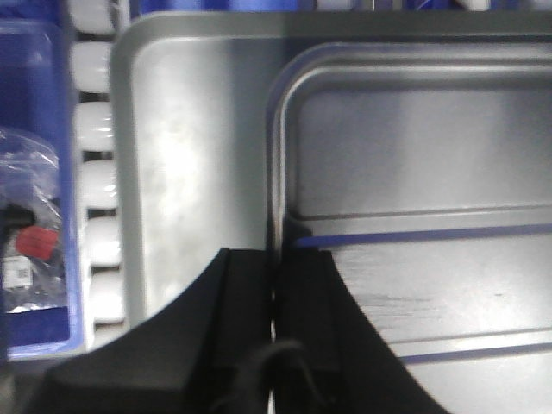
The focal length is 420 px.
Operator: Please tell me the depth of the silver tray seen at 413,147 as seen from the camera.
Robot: 13.7cm.
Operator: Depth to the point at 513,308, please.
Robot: 15.0cm.
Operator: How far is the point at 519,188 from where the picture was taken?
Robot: 14.3cm.
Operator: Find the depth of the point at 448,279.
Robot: 14.5cm.
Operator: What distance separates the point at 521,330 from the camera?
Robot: 15.2cm.
